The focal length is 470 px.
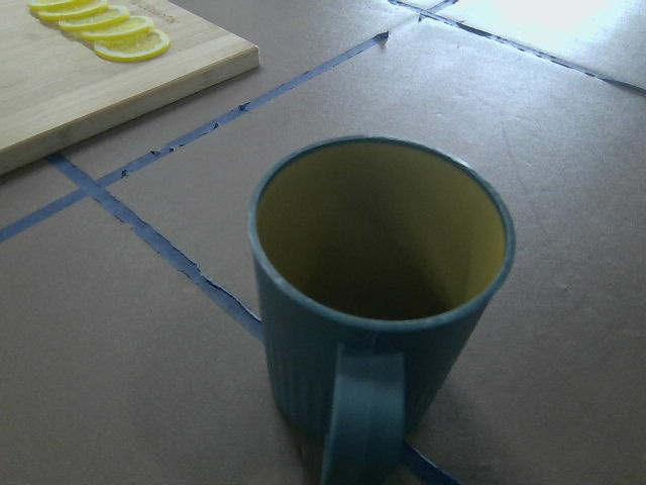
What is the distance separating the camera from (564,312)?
0.242m

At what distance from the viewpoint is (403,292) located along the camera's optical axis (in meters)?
0.214

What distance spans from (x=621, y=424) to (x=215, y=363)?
7.09 inches

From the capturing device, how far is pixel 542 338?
9.07 inches

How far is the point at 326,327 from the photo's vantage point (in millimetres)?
125

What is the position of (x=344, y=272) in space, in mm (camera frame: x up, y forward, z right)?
(-12, 213, 10)

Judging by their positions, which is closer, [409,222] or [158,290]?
[409,222]

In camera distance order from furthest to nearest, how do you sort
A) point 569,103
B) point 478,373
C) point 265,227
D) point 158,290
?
point 569,103 > point 158,290 > point 478,373 > point 265,227

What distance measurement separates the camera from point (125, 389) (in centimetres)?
20.4

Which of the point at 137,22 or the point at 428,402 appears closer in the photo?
the point at 428,402

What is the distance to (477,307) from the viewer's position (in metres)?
0.125

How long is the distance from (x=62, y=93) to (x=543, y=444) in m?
0.363

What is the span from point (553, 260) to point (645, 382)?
0.252 ft

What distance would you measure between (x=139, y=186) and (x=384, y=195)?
6.90 inches

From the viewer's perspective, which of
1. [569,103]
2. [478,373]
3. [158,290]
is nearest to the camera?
[478,373]

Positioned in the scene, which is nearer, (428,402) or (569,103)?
(428,402)

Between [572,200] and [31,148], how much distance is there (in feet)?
1.142

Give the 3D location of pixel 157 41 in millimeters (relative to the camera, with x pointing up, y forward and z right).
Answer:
(166, 384, -135)

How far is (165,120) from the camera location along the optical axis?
342 mm

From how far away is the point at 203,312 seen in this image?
23.2 cm

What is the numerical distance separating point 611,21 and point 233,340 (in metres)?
0.544

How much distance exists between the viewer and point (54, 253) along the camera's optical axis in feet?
0.830

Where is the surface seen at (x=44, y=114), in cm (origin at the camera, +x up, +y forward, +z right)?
(8.8, 31.4, -18.7)
